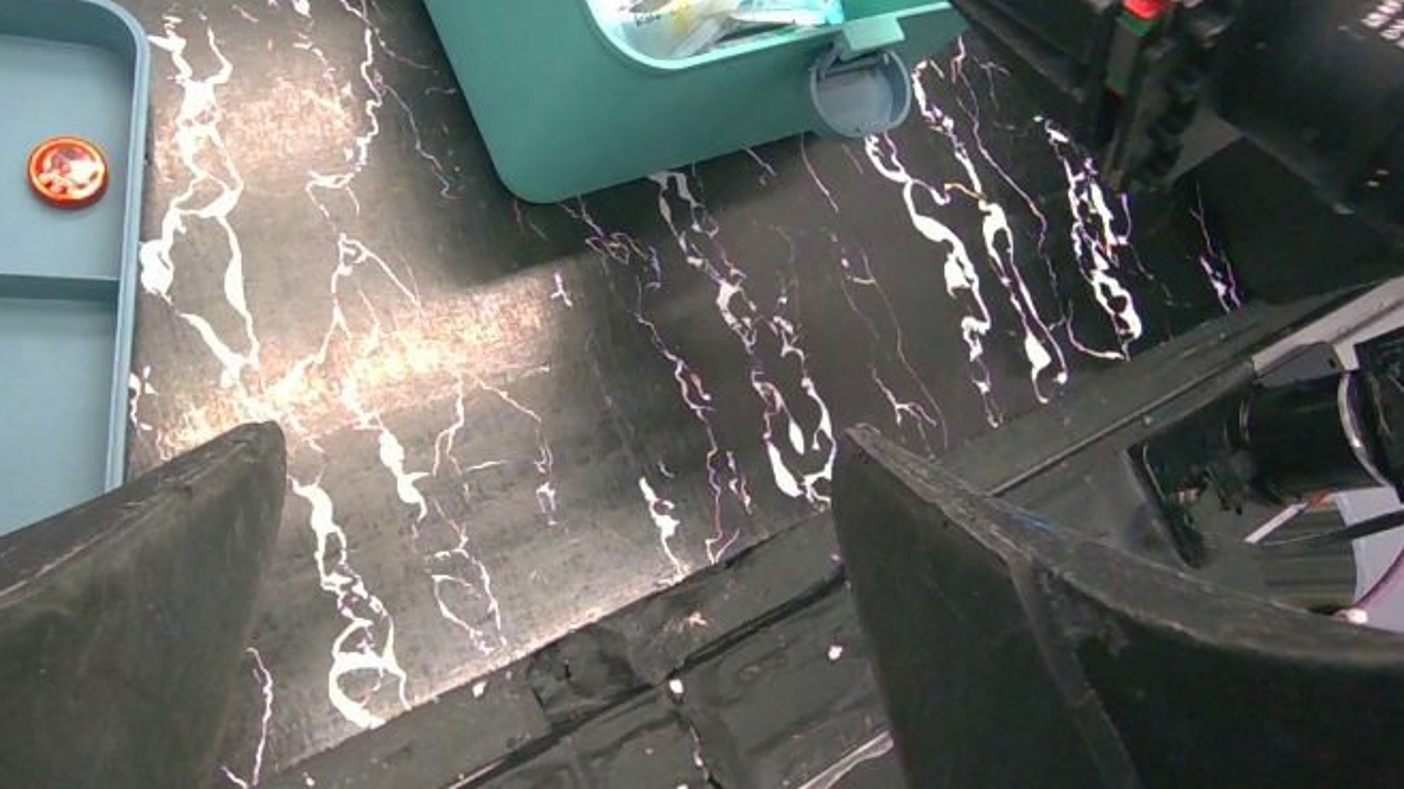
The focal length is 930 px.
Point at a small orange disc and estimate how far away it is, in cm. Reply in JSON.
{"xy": [67, 167], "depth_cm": 33.2}
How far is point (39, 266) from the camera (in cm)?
32.6
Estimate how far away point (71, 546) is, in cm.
9.2
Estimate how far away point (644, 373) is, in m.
0.403
